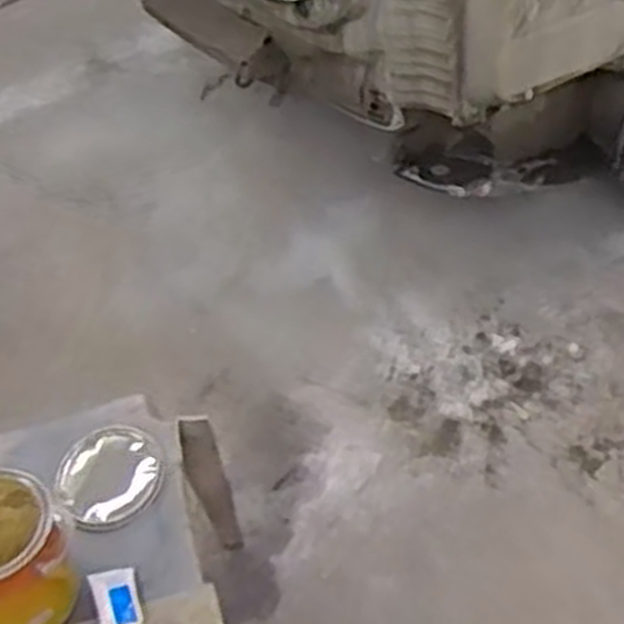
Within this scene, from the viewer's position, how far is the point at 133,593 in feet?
4.33

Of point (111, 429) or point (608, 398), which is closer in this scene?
point (111, 429)

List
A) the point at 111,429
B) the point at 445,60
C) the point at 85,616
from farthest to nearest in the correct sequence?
the point at 445,60 > the point at 111,429 > the point at 85,616

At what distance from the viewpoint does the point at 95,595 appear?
1314 millimetres

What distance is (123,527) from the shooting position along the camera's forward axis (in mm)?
1415

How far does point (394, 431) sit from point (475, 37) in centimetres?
77.9

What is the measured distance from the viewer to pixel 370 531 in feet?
6.27

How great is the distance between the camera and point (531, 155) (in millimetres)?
2078

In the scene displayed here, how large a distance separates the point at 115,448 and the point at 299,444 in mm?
606

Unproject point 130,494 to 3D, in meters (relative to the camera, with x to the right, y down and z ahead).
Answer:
(-0.261, 0.262, 1.489)

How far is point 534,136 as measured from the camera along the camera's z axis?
206.0 cm

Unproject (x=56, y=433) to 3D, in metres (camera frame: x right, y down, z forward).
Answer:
(-0.394, 0.186, 1.590)

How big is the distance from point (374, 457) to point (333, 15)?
84.0 cm

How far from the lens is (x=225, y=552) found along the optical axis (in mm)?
1954

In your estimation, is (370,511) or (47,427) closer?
(47,427)

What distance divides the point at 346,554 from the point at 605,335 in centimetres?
71.9

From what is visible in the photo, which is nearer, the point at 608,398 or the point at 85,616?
the point at 85,616

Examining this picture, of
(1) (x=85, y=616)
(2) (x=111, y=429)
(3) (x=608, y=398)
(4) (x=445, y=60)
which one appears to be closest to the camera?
(1) (x=85, y=616)

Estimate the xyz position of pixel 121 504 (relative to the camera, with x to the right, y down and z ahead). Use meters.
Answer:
(-0.272, 0.272, 1.472)

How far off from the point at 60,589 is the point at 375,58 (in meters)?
1.09

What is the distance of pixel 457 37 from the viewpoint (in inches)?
68.29

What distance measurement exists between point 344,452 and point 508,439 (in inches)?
12.61

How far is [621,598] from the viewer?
175.1 centimetres
